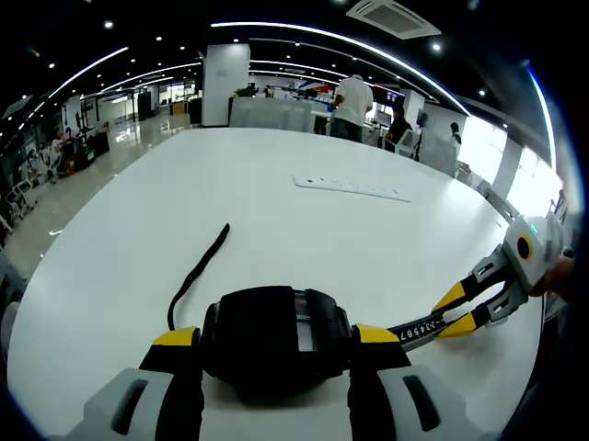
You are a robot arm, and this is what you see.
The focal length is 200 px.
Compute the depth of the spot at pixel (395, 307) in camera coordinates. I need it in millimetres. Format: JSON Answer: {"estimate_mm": 179}
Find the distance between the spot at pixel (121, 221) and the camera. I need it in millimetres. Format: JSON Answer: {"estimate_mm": 228}
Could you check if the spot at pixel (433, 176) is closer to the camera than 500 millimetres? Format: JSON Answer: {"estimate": false}
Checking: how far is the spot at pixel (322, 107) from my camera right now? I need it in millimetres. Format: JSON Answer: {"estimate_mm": 3183}
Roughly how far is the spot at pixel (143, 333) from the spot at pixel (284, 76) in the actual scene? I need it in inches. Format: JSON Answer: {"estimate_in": 277.0}
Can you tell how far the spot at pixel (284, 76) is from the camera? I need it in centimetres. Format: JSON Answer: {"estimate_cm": 484.4}
